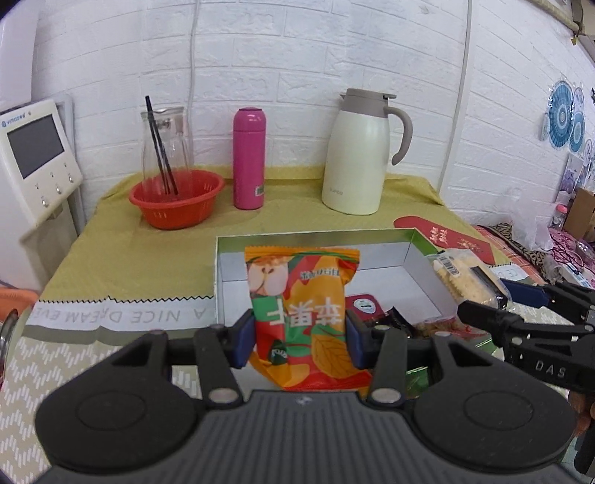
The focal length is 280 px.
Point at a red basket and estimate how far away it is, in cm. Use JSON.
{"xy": [166, 216], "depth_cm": 41.9}
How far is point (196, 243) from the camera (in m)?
0.420
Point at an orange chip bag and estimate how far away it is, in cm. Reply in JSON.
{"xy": [296, 286], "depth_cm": 14.6}
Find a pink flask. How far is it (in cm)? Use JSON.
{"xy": [248, 120], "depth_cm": 45.8}
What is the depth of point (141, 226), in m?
0.442
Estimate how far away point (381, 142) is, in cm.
50.8
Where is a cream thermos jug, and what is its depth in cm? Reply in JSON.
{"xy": [360, 136], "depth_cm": 50.0}
